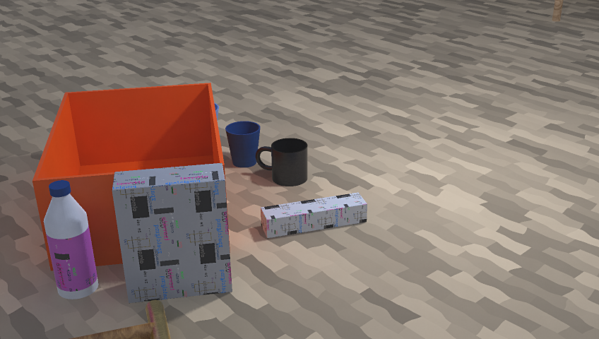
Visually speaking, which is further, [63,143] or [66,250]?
[63,143]

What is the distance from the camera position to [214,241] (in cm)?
107.2

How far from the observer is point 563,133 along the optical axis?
165.4cm

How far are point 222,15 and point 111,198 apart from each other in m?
1.65

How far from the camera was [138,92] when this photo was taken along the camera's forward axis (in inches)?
57.95

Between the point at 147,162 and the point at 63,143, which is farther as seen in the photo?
the point at 147,162

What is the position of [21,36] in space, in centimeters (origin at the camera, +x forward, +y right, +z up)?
(244.1, -96.5, 46.2)

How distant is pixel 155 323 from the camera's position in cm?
101.0

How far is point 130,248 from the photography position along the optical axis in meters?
1.05

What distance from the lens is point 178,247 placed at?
1065 millimetres

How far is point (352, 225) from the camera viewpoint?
1.30 metres

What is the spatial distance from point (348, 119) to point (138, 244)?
82.2cm

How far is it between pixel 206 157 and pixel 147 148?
0.13m

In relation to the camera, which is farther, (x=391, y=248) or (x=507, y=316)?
(x=391, y=248)

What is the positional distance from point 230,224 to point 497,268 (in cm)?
48.1

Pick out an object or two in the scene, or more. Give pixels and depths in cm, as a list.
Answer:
- cup (243, 143): 147.7 cm
- box (313, 215): 126.5 cm

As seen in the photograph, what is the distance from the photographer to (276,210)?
1.27 meters

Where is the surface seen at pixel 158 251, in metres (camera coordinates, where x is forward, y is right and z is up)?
(1.062, -0.213, -0.123)
